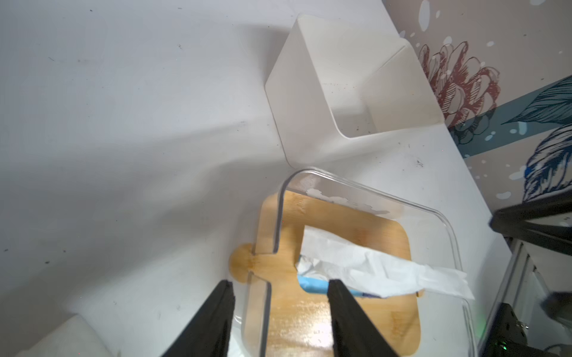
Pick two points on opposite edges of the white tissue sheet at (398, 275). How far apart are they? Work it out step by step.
True size ≈ 12.5 cm
Opposite edges: (301, 249), (473, 296)
Size in the image = sqrt((473 - 301)^2 + (296 - 249)^2) = 178 px
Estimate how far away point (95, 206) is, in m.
0.161
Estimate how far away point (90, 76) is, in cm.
18.4
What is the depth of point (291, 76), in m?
0.213
